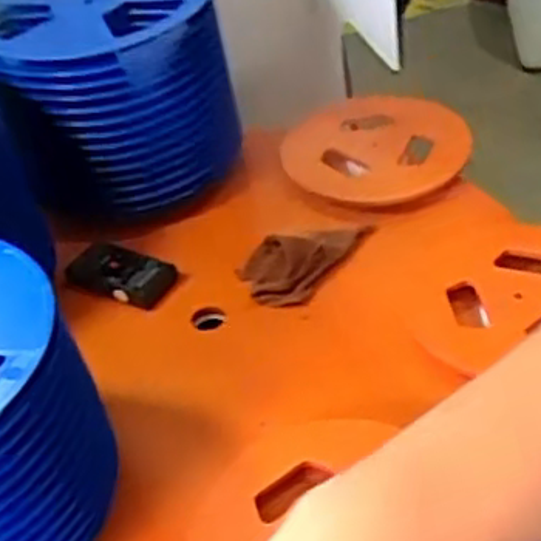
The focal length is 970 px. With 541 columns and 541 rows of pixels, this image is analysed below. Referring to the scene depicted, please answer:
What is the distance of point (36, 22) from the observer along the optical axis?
4.426 feet

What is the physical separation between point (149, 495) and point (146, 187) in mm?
514

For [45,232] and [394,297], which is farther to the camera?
[45,232]

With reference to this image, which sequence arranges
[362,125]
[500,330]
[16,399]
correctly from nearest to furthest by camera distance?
[16,399] < [500,330] < [362,125]

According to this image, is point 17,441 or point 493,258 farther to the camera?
point 493,258

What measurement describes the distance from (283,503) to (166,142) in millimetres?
588

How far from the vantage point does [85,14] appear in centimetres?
135.1

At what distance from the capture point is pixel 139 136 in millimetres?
1336

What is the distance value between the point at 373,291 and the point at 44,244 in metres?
0.48

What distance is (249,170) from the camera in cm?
143.4

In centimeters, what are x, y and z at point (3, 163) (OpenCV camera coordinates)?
(-33.2, -13.3, 127.7)

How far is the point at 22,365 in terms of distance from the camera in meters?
0.85

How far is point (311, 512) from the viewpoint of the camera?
1.032 ft

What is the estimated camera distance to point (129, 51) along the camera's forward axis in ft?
4.15

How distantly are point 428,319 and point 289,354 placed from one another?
17.3cm

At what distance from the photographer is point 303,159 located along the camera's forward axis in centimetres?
144.5

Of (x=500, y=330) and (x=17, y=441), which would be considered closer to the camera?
(x=17, y=441)

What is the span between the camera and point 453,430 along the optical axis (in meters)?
0.32

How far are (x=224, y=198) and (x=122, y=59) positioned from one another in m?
0.25

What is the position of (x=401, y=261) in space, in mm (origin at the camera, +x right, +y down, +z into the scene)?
(169, -11, 1239)

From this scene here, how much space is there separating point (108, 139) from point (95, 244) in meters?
0.14

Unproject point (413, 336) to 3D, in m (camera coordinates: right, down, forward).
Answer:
(0.169, 0.078, 1.130)

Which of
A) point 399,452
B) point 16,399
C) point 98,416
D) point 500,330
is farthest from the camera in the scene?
point 500,330
